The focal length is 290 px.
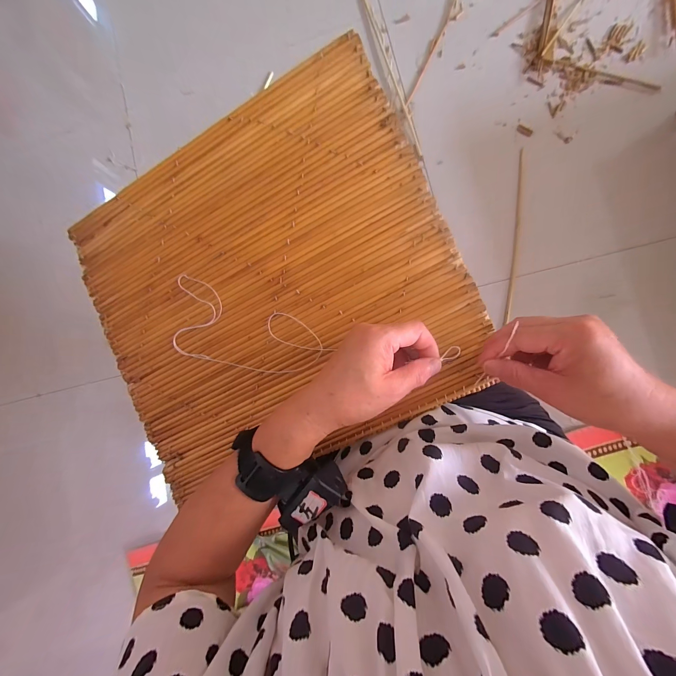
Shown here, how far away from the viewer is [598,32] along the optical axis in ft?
2.215

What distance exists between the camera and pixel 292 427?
232 millimetres

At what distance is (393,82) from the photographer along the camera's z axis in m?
0.754

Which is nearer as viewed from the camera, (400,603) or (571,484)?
(400,603)

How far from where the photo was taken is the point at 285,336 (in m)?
0.333

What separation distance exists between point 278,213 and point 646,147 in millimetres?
929

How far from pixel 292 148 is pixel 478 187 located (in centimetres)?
57.4

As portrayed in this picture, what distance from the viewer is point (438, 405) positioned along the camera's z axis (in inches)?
12.61

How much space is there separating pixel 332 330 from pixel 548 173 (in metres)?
0.731

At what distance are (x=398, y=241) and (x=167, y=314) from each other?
11.40 inches

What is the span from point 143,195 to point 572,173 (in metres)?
0.911

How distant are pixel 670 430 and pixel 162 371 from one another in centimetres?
47.2

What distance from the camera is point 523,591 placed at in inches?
5.85

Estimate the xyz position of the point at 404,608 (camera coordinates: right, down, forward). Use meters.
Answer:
(0.038, 0.154, 0.164)

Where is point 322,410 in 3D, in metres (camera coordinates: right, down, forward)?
(-0.012, 0.057, 0.228)

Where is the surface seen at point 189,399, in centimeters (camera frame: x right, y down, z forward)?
(-18.4, 7.5, 35.5)

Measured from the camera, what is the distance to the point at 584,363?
0.207m

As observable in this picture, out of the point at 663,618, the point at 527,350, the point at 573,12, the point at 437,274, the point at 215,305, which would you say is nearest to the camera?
the point at 663,618

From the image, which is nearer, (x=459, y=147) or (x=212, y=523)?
(x=212, y=523)

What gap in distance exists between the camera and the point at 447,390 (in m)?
0.311

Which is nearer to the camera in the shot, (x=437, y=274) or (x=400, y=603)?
(x=400, y=603)

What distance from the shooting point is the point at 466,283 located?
0.996 ft

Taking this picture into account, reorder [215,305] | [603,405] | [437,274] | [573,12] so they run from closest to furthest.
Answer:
[603,405]
[437,274]
[215,305]
[573,12]
